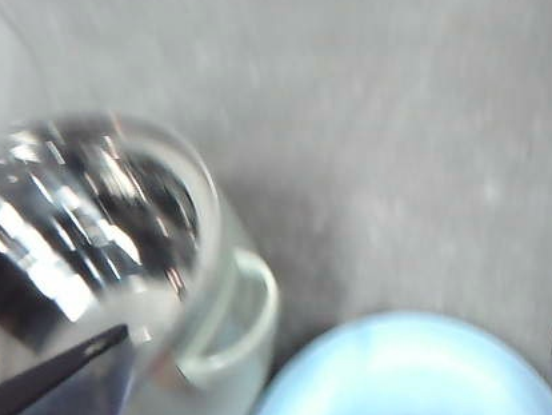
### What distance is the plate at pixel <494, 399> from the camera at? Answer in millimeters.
362

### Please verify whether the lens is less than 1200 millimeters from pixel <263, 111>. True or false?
True.

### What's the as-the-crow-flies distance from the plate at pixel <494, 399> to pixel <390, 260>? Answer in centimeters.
13

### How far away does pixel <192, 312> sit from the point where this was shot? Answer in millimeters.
310

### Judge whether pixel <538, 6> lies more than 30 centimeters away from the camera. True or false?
True.

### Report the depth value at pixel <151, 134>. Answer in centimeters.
40

